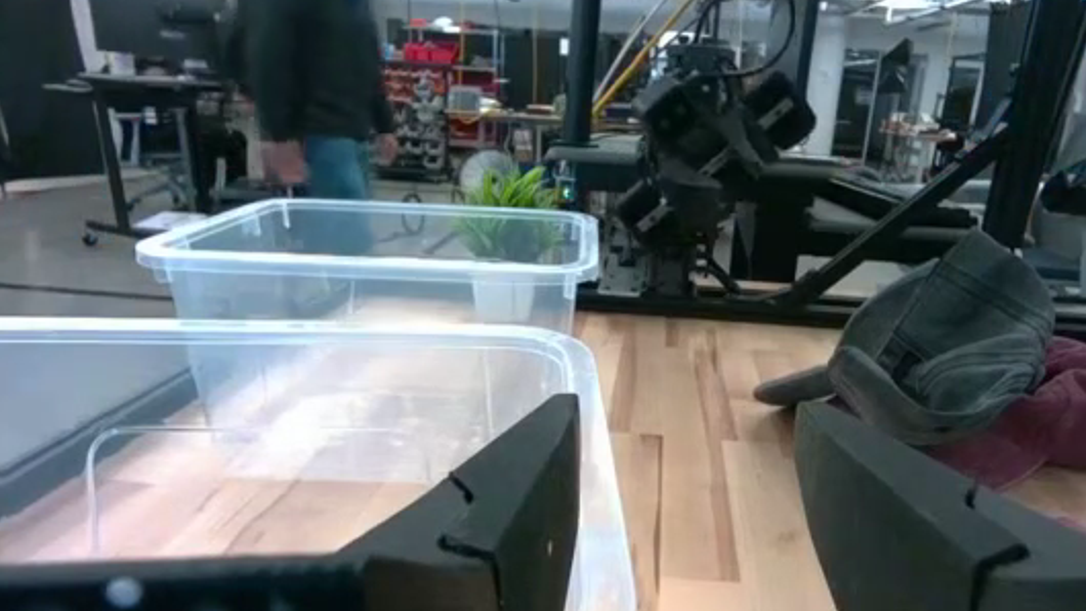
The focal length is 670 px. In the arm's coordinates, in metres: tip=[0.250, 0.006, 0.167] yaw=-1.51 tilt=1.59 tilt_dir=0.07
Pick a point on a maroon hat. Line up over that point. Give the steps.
Maroon hat: pixel (1052, 429)
Where the gripper would land: below the image
Offset right in the image ~ 0.279 m
Offset up in the image ~ 0.301 m
Image right, in the arm's axes = (cos(yaw), sin(yaw)) = (cos(-1.51), sin(-1.51)) = (0.061, -0.998)
Image up, in the arm's axes = (-sin(yaw), cos(yaw)) = (0.998, 0.061)
Move = offset right * image right + offset up * image up = 0.279 * (0.061, -0.998) + 0.301 * (0.998, 0.061) = (0.317, -0.260) m
New position = tip + move = (0.250, 0.006) + (0.317, -0.260) = (0.567, -0.254) m
Length of the move = sqrt(0.317**2 + (-0.260)**2) = 0.410 m
Lined up before moving (within 0.02 m)? 0.410 >= 0.02, so no
